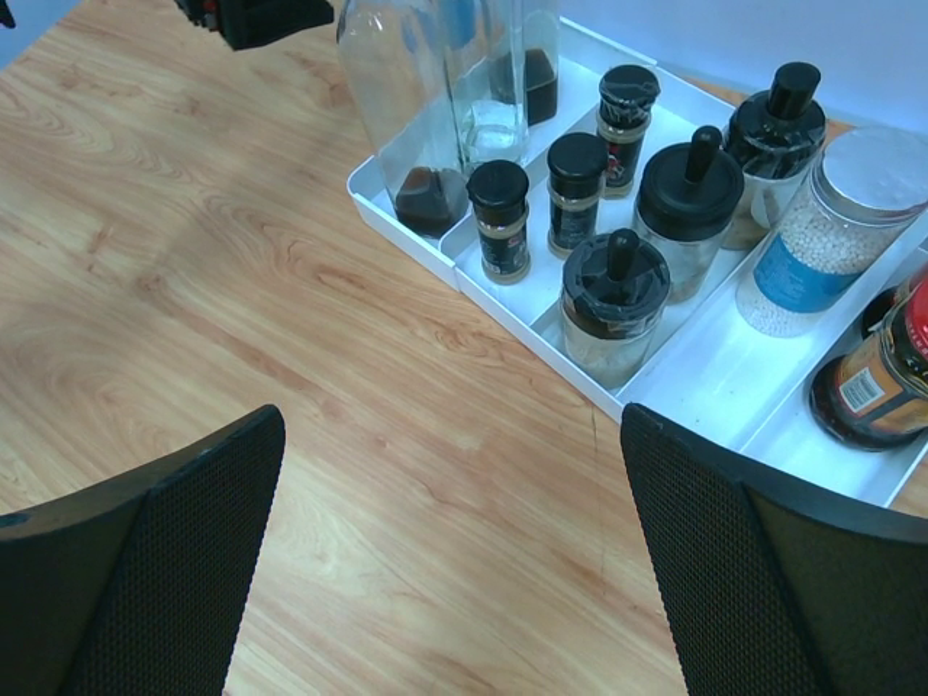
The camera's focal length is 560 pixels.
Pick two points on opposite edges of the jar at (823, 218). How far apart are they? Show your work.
Physical size ≈ 5.8 cm
Opposite edges: (797, 193), (870, 263)
Apparent size = √((870 − 797)² + (263 − 193)²) = 101 px
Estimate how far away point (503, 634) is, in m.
0.361
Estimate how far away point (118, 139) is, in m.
0.607
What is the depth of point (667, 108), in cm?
51.1
